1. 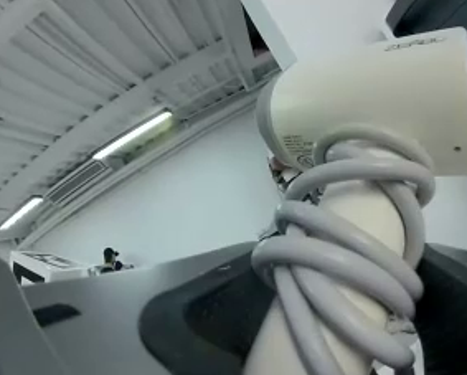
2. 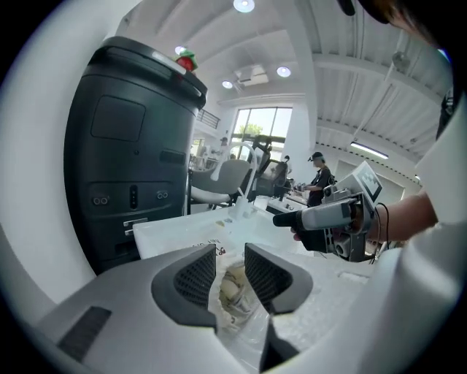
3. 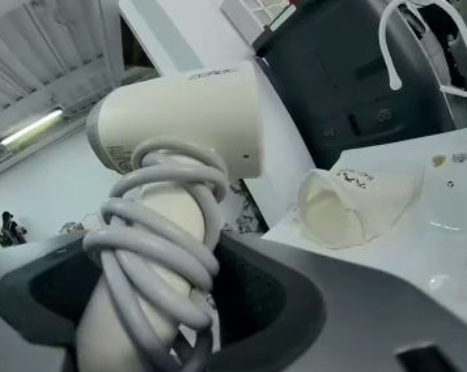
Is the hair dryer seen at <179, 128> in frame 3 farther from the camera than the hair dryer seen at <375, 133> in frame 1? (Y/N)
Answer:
Y
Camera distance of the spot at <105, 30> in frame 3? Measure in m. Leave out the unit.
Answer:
1.41
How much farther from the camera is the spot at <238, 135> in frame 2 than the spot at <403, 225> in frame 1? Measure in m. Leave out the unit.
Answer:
5.95
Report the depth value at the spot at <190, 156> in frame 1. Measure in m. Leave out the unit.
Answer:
4.27
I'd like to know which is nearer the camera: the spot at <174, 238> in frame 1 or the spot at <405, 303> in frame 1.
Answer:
spot at <405, 303> in frame 1
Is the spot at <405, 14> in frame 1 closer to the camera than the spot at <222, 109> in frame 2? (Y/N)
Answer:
Y
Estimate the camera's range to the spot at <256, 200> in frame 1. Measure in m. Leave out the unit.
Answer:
4.09
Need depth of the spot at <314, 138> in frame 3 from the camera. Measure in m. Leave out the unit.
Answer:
0.91
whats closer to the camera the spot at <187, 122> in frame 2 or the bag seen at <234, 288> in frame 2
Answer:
bag seen at <234, 288> in frame 2
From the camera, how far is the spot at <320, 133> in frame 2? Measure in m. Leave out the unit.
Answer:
2.84
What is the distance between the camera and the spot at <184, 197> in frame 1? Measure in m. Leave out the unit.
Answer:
4.25
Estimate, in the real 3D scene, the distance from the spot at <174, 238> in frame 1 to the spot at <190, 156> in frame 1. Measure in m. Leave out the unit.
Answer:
1.30
